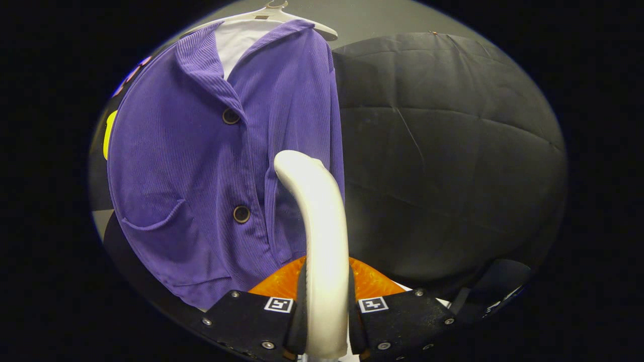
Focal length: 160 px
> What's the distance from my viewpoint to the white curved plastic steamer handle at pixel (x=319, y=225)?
around 12 cm
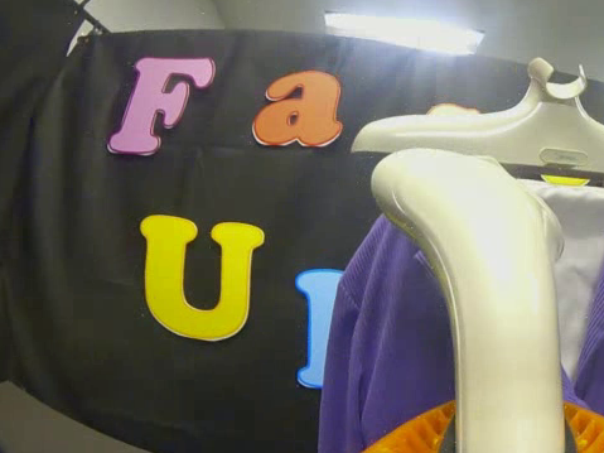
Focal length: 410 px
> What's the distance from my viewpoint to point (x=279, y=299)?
around 92 cm
